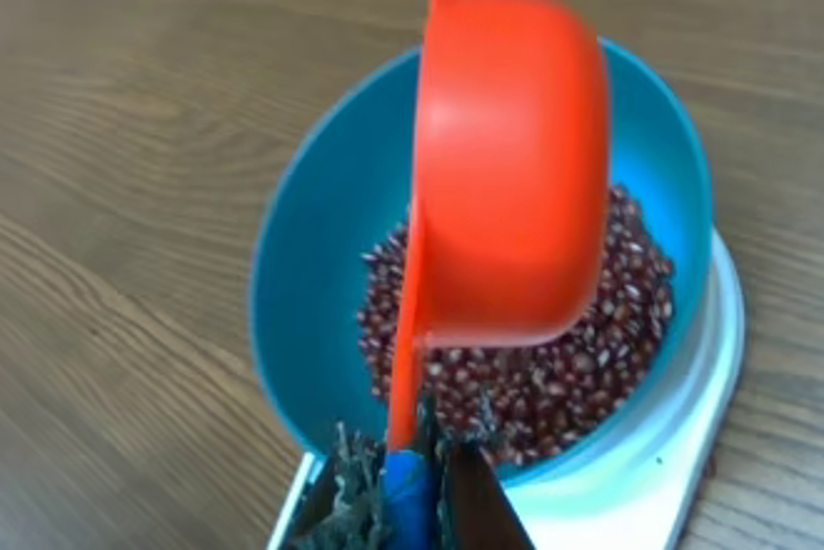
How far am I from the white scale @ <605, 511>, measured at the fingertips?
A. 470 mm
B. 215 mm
B. 215 mm
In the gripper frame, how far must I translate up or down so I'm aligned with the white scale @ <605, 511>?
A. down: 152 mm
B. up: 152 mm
A. down: 152 mm
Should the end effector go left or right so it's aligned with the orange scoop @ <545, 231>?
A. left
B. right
B. right
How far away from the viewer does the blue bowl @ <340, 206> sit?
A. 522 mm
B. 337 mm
B. 337 mm
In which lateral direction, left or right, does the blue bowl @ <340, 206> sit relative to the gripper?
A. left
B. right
A. left
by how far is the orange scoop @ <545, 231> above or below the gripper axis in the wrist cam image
up: 19 mm
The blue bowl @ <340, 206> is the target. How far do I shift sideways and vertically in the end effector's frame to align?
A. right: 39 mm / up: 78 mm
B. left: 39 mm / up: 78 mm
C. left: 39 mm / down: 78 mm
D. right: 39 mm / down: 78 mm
C. left: 39 mm / down: 78 mm
